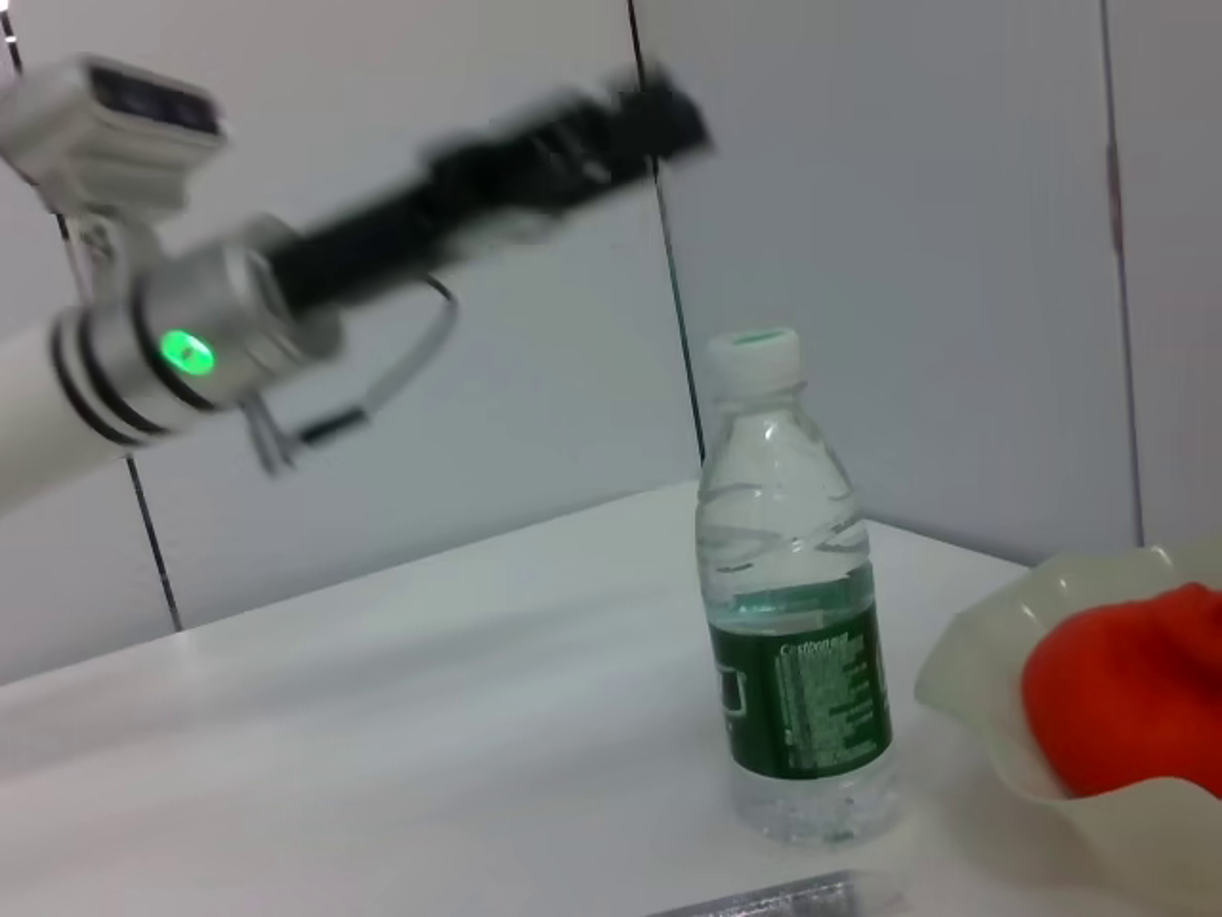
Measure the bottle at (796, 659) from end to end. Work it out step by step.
Physical size: about 17.7 cm
Opposite edges: (756, 331), (819, 845)
Size in pixels = sqrt((819 - 756)^2 + (845 - 331)^2) = 518 px
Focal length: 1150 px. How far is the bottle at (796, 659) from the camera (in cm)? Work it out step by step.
Depth = focal length * physical size / size in pixels = 1150 * 17.7 / 518 = 39.3 cm
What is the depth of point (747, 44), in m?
0.733
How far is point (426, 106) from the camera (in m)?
0.784
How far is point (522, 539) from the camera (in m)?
0.823
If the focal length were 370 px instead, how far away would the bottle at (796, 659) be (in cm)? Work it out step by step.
Depth = focal length * physical size / size in pixels = 370 * 17.7 / 518 = 12.6 cm
